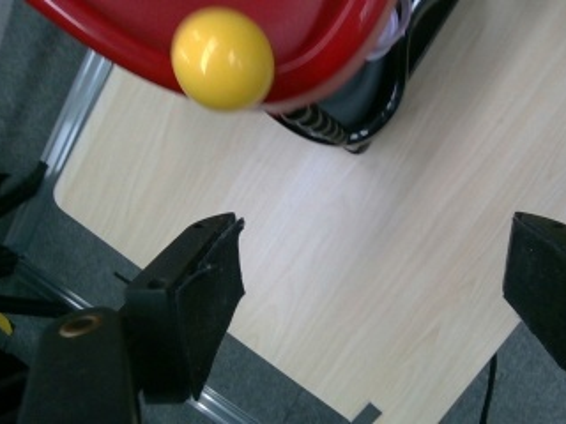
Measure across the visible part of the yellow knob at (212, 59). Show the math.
Real span ≈ 3.0 cm
Endpoints: (172, 59), (273, 59)
Apparent span = 273 - 172 = 101 px
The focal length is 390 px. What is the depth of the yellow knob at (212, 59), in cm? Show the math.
Distance from the camera = focal length × real span / apparent span = 390 × 3.0 / 101 = 11.6 cm
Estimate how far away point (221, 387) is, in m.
1.261
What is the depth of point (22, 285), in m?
1.295
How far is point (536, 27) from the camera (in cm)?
40.8
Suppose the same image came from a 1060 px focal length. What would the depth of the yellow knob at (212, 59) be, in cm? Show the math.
Distance from the camera = focal length × real span / apparent span = 1060 × 3.0 / 101 = 31.5 cm
